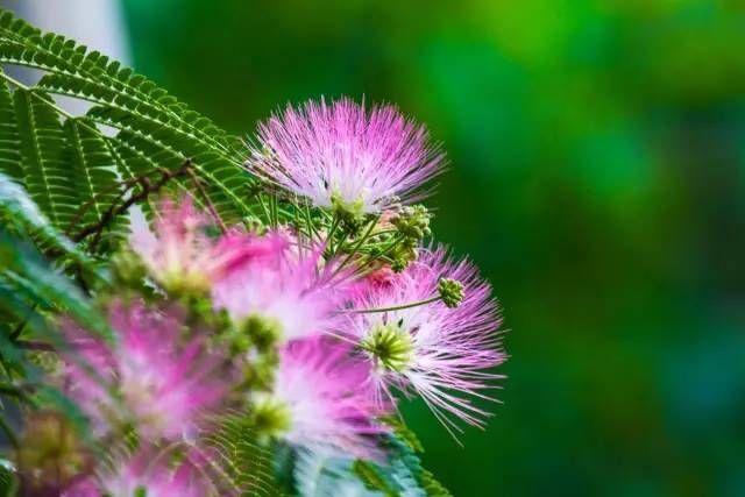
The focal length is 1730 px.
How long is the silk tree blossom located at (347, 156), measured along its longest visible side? About 50 mm
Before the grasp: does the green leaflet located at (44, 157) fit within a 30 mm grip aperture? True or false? True
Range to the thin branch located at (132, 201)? About 399 mm
